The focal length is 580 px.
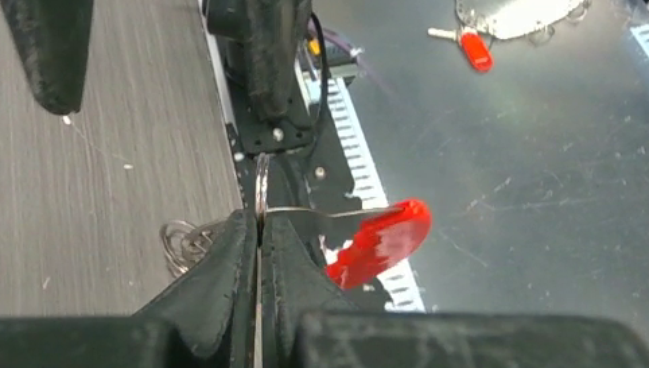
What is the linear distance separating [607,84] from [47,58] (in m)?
0.625

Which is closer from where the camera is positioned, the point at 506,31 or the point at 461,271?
the point at 461,271

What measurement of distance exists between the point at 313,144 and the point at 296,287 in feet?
1.521

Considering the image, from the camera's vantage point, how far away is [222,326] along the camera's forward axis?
0.253ft

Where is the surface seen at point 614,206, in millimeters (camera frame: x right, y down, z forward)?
(266, 20, 568)

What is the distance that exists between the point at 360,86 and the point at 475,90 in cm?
11.9

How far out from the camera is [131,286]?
1.564 ft

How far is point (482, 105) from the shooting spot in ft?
1.973

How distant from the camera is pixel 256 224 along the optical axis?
5.32 inches

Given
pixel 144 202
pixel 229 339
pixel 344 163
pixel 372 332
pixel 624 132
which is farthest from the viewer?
pixel 624 132

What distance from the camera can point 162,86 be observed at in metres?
0.567

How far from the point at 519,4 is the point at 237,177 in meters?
0.380

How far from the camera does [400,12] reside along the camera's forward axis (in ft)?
2.119

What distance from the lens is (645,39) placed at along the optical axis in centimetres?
66.7

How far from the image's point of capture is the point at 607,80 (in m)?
0.636

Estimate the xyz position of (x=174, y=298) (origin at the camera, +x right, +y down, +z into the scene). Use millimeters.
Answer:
(-23, 18, 88)

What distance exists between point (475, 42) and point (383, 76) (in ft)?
0.366

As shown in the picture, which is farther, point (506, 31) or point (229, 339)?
point (506, 31)

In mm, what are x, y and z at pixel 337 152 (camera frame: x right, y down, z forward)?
(11, -30, 554)

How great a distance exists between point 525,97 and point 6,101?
0.522 metres

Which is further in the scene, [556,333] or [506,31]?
[506,31]

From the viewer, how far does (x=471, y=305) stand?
1.665 ft

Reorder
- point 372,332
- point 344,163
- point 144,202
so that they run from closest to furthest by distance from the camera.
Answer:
point 372,332
point 144,202
point 344,163
